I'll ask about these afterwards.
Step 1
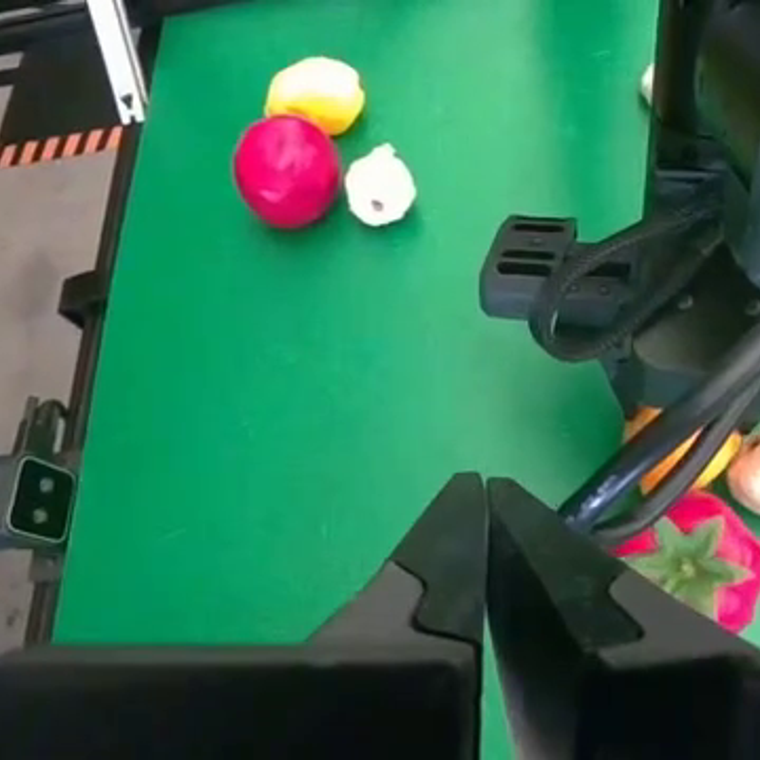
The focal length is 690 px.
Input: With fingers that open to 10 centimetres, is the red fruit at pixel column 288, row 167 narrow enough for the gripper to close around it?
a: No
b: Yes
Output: b
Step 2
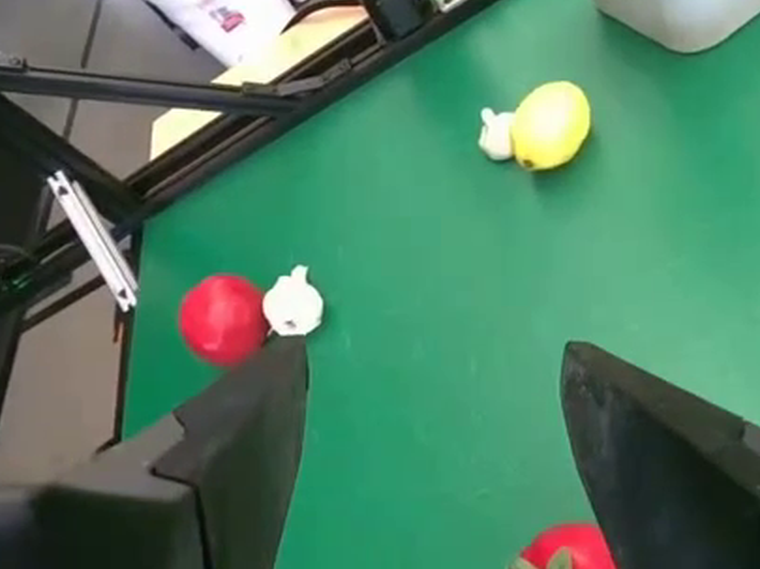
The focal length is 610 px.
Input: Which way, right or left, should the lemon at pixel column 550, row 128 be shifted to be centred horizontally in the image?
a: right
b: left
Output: b
